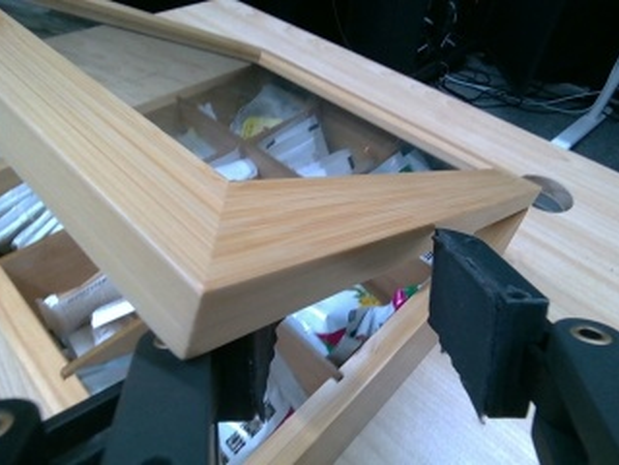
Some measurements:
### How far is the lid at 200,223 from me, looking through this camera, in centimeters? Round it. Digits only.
7

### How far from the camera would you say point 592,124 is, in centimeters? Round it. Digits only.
165

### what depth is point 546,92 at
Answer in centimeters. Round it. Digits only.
184

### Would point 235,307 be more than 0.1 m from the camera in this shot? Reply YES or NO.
NO

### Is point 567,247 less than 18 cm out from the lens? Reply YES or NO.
NO

